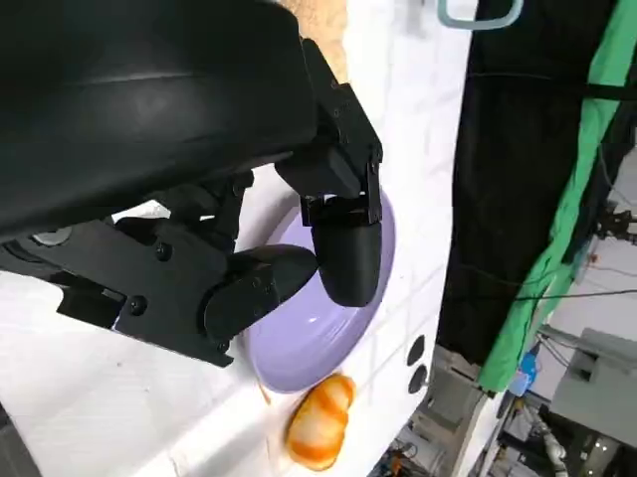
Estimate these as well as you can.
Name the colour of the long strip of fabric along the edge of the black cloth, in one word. Green
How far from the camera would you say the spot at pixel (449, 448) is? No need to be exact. about 1.25 m
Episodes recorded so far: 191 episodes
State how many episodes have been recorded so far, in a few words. 191 episodes
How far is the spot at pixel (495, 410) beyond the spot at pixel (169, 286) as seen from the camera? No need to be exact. about 1.18 m
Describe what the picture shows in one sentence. A black robotic gripper hovers over a light purple plate on a white surface, with a golden-brown bread-like item beside it and a cluttered workspace in the background.
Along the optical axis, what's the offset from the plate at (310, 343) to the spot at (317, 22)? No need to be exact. about -0.18 m
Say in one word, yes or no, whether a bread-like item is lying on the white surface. Yes
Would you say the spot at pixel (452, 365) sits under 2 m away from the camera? yes
